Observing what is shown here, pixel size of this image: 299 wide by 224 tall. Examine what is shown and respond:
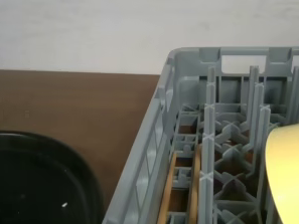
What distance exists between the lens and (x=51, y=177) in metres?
0.393

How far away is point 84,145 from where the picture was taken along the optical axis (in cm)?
45.6

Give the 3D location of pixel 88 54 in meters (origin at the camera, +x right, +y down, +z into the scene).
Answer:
(-0.122, -0.117, 0.669)

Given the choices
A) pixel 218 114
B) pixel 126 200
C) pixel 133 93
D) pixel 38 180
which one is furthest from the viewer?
pixel 133 93

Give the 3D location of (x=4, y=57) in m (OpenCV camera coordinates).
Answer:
(-0.316, -0.119, 0.724)

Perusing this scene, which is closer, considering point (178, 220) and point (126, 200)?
point (126, 200)

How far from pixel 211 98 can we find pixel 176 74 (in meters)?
0.059

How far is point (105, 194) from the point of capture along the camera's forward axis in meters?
0.368

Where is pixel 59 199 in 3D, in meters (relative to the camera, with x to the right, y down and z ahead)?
(-0.097, 0.095, 0.360)

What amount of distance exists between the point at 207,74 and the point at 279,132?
0.228m

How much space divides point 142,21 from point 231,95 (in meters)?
0.237

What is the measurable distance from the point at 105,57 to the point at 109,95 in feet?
0.374

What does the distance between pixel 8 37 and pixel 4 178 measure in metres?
0.401

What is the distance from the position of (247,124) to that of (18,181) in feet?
0.969

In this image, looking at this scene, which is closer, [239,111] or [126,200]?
[126,200]

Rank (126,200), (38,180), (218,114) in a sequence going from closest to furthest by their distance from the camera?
(126,200)
(38,180)
(218,114)

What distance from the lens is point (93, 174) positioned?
37.1 centimetres

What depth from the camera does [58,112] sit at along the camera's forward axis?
0.545 metres

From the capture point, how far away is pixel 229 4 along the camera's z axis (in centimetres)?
55.7

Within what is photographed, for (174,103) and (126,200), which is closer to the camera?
(126,200)

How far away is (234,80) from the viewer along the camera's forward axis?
470mm

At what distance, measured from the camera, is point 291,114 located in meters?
0.437

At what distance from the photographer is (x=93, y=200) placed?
1.118 feet
